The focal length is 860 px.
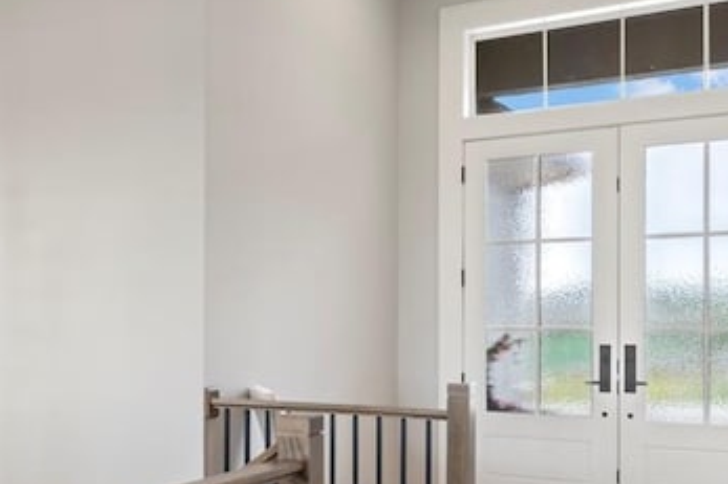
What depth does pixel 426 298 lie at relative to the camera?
5.48 metres

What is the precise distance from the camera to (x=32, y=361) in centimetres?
376

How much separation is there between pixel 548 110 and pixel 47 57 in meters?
2.89

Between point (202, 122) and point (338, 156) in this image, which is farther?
point (338, 156)

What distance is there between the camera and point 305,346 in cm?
431

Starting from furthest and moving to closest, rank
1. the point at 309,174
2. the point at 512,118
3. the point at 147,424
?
the point at 512,118
the point at 309,174
the point at 147,424

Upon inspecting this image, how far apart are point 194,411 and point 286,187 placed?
127 cm

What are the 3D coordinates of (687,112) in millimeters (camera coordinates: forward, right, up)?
(5001, 1715, 685)

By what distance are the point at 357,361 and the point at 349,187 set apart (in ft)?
3.24

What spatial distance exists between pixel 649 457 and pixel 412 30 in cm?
291

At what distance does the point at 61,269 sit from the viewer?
12.2ft

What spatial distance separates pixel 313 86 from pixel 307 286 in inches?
40.5

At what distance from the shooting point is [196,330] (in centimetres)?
346

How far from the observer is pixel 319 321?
4506mm

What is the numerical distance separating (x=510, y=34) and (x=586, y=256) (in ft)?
4.72

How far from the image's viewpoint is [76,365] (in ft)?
12.0

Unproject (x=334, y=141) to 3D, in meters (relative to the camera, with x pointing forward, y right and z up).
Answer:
(4.75, -0.17, 0.54)

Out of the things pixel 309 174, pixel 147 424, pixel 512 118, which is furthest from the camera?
pixel 512 118

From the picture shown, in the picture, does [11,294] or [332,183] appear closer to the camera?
[11,294]

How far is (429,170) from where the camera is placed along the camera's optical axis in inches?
218

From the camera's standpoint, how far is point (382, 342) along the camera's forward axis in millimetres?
5284

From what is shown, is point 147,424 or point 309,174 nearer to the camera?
point 147,424

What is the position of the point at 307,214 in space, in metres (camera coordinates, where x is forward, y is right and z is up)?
(4.40, -0.29, 0.14)
